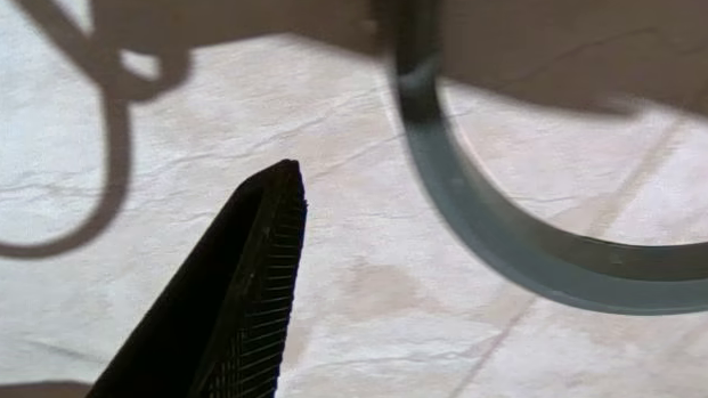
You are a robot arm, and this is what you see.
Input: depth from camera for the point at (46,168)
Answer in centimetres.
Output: ~19.7 centimetres.
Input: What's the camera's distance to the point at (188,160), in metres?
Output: ~0.200 metres.
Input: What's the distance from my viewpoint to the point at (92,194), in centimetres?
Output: ~20.4 centimetres.
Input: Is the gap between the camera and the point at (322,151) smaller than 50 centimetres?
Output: Yes.
